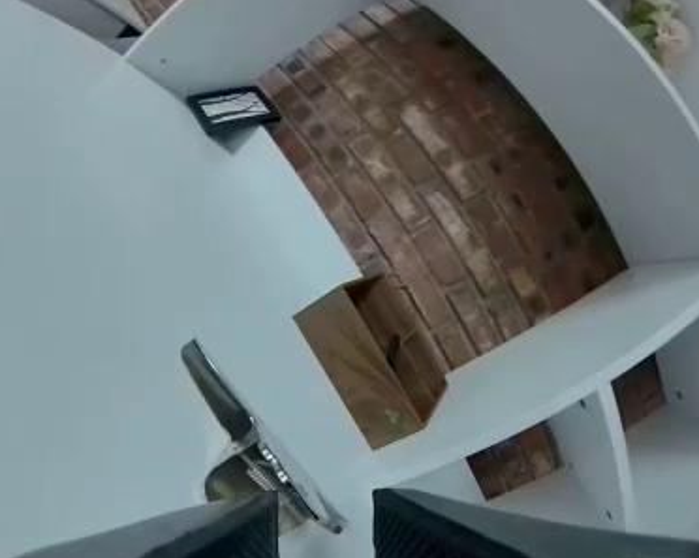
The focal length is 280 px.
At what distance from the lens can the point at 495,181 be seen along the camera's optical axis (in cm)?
52.9

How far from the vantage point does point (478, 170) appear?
537mm

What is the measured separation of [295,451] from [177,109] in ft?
1.835

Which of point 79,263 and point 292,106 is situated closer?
point 79,263

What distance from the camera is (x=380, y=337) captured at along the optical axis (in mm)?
409

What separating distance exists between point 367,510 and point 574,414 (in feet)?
0.923

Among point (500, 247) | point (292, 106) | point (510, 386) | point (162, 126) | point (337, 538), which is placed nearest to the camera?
point (337, 538)

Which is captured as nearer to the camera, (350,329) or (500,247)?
(350,329)

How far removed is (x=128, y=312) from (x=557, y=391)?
33.8 centimetres

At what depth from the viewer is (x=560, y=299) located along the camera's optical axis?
489 millimetres

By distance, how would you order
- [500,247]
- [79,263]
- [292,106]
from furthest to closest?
[292,106] → [500,247] → [79,263]

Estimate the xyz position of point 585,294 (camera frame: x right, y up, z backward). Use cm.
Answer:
(45.7, -0.4, -47.9)

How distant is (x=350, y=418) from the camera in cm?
30.3

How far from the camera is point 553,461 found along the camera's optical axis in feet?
1.497

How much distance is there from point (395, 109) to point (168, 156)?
45.5 cm

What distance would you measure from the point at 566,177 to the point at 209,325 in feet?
2.155

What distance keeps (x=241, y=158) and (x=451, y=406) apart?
0.568 m

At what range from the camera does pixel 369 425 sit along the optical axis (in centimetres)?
30.3

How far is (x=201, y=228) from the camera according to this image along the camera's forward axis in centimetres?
27.1

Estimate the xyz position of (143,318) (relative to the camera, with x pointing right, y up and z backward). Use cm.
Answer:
(-12.0, -1.8, -14.2)

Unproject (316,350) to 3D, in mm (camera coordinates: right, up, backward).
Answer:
(-38, -83, -324)

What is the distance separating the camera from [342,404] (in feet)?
1.017

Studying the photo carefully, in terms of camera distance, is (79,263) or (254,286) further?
(254,286)
